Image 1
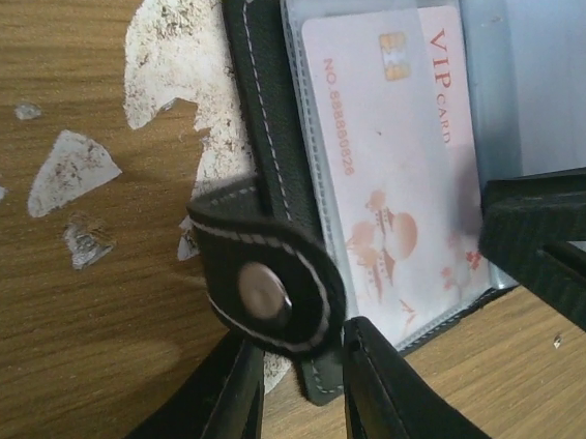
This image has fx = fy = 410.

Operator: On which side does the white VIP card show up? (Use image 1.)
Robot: Right
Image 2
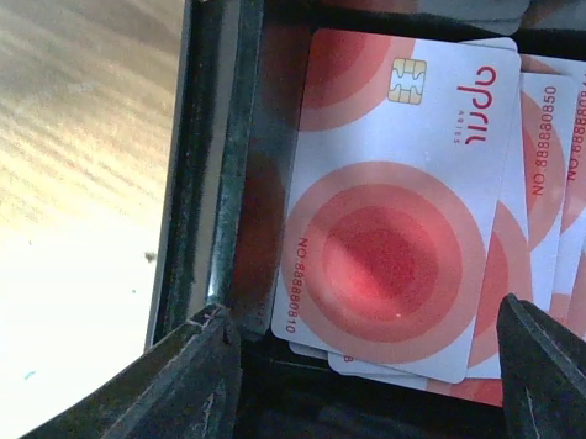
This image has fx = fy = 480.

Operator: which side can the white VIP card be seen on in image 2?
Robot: Right
